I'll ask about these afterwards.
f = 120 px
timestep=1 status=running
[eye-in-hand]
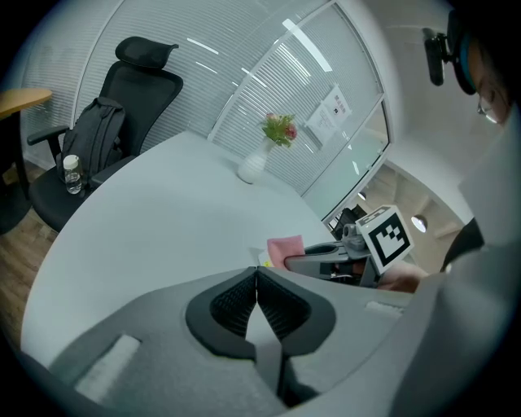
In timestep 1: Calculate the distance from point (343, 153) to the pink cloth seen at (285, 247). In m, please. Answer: ~1.46 m
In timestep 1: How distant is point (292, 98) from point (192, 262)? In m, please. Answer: ~1.08 m
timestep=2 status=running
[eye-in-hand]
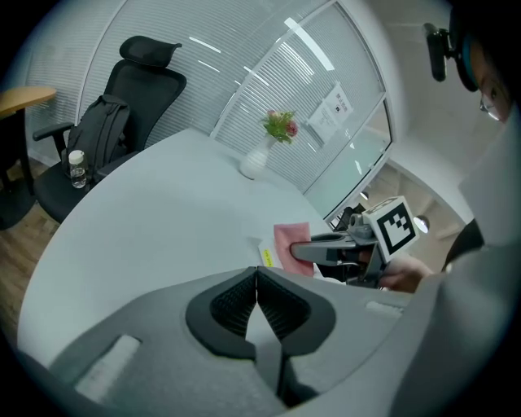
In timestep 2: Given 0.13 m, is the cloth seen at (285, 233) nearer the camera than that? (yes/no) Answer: No
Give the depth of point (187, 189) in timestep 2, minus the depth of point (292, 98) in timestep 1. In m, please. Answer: -0.47 m
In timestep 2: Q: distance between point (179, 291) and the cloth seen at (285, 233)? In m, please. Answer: ~0.18 m
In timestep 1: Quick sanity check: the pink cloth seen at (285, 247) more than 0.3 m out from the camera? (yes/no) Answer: No
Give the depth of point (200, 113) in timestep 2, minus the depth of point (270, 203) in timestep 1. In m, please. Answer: 0.13 m
